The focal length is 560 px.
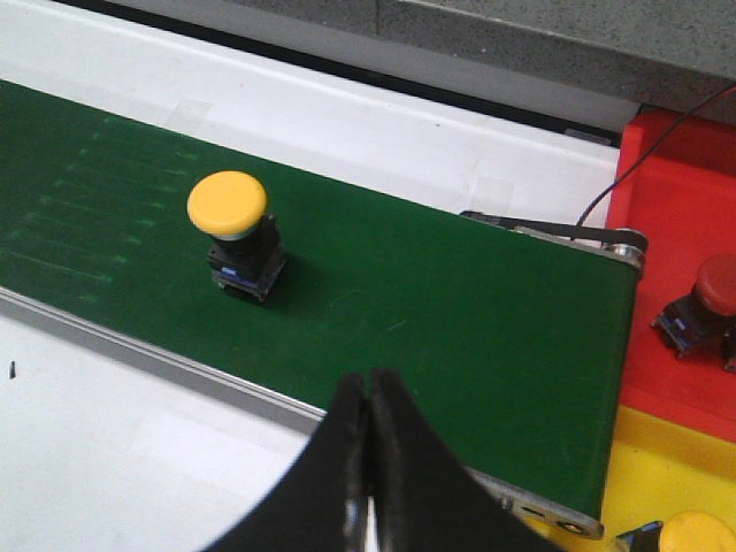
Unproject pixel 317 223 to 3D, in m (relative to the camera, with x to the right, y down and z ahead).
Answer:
(-0.029, -0.025, 0.359)

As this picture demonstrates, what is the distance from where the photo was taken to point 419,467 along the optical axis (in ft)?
0.25

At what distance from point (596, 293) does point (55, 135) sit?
1.231 feet

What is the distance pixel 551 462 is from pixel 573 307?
89 millimetres

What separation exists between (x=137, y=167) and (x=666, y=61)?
0.37 m

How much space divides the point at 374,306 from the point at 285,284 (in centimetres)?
5.5

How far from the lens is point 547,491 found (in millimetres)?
275

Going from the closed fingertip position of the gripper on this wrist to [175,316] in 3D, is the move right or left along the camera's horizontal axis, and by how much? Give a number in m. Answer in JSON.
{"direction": "left", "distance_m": 0.112}

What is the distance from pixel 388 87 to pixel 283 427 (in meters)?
0.32

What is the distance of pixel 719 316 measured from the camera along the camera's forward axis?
1.087 ft

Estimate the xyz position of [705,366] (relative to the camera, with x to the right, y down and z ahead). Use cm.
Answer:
(22.4, 6.8, 37.4)

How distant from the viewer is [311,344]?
1.041ft

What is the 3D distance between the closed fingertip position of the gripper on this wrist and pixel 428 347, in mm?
202

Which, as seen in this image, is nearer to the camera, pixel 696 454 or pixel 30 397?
pixel 696 454

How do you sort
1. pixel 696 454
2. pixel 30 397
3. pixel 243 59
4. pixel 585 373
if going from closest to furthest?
pixel 585 373
pixel 696 454
pixel 30 397
pixel 243 59

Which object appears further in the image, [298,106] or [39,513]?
[298,106]

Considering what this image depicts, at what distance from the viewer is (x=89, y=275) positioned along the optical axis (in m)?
0.34

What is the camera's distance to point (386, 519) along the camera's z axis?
76 millimetres

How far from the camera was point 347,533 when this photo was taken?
63mm

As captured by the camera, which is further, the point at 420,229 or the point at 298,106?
the point at 298,106

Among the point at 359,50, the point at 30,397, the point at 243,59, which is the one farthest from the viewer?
the point at 243,59

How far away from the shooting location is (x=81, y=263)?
34.7 centimetres

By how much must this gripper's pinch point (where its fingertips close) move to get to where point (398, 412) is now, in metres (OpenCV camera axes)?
(0.003, -0.007, -0.023)

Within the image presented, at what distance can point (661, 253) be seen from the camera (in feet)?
1.37

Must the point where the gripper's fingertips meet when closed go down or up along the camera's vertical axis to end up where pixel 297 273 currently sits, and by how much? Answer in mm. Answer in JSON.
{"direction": "up", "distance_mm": 26}

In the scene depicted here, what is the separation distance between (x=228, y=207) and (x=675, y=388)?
0.990ft

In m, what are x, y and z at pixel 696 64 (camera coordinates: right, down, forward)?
(0.228, -0.136, 0.392)
